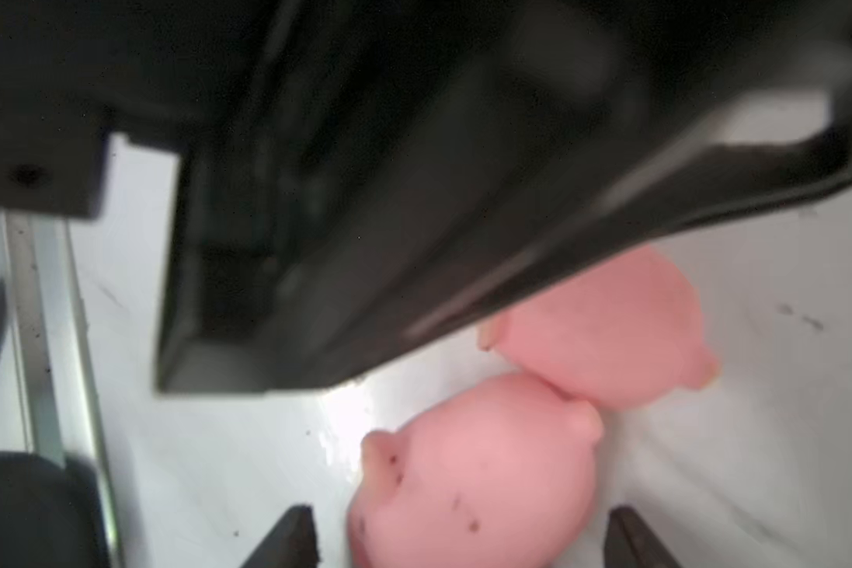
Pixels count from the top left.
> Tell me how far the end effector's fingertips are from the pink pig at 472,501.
That's about 1.6cm.
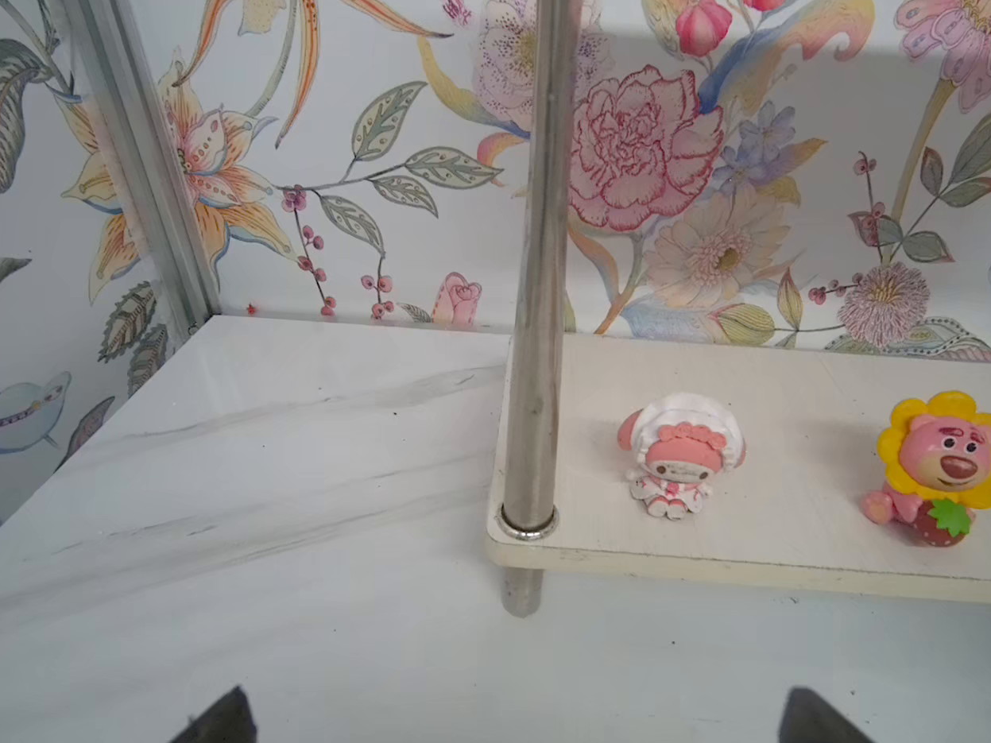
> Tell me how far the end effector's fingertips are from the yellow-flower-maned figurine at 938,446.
That's about 25.2cm.
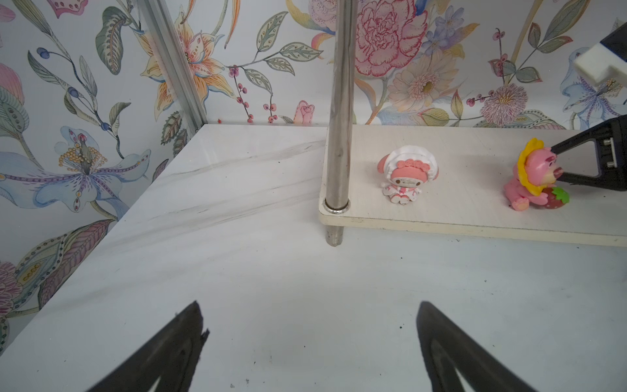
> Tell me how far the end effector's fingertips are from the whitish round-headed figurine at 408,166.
That's about 17.0cm.
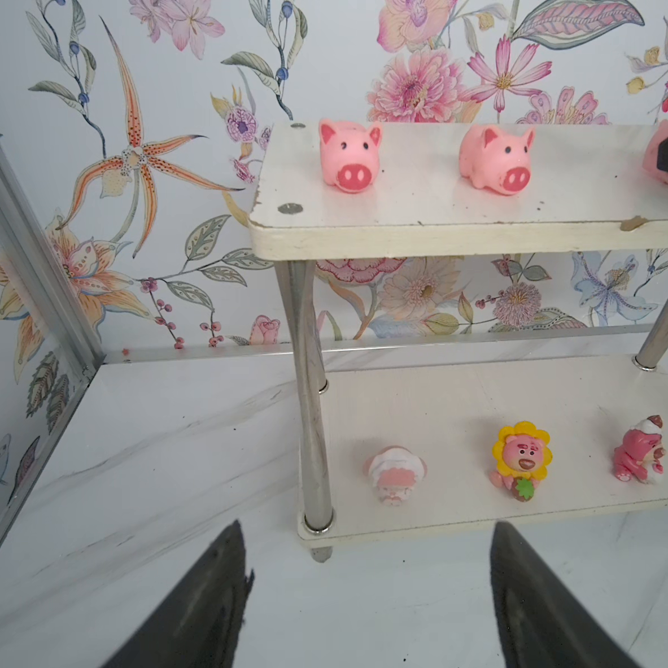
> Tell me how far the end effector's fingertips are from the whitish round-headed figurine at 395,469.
That's about 25.4cm.
